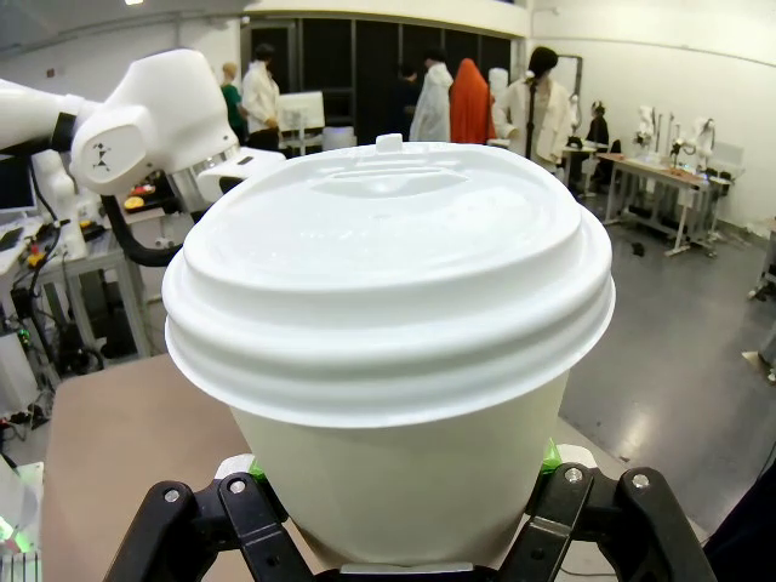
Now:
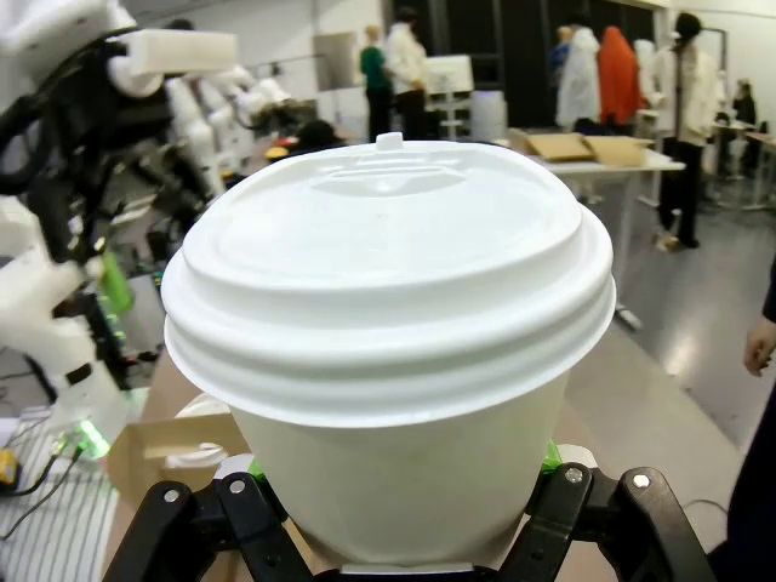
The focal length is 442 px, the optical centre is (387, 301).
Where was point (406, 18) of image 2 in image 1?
[263, 57]
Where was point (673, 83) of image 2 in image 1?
[525, 115]
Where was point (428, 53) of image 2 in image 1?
[282, 91]
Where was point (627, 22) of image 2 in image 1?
[483, 52]
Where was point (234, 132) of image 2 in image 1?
[92, 179]
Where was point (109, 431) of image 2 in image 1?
[12, 511]
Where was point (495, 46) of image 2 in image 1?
[350, 80]
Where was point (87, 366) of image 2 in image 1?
out of view
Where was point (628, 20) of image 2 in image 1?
[484, 50]
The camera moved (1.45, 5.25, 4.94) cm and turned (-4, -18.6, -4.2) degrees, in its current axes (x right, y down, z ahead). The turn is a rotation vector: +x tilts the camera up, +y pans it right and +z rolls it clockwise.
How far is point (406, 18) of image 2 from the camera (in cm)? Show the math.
Same point in image 1: (263, 57)
Lens distortion: too large to triangulate
Depth ~ 363.1 cm
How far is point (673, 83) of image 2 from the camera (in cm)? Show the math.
Same point in image 1: (525, 115)
Lens distortion: too large to triangulate
Depth ~ 215.0 cm
